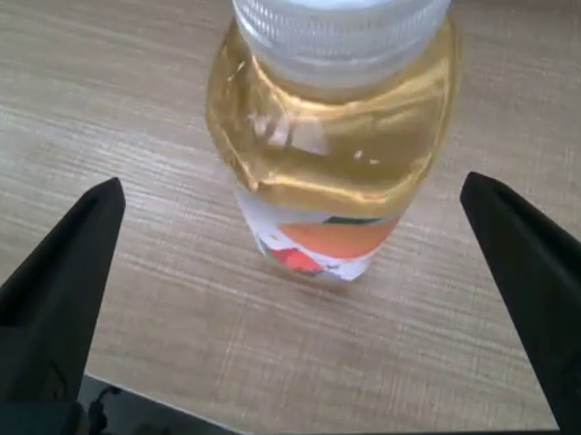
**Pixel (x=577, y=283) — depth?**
around 8.8 cm

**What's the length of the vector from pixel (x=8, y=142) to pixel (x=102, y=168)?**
around 6.4 cm

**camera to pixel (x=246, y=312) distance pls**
around 21.4 cm

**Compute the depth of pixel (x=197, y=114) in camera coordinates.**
around 24.5 cm

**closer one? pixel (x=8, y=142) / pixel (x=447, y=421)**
pixel (x=447, y=421)

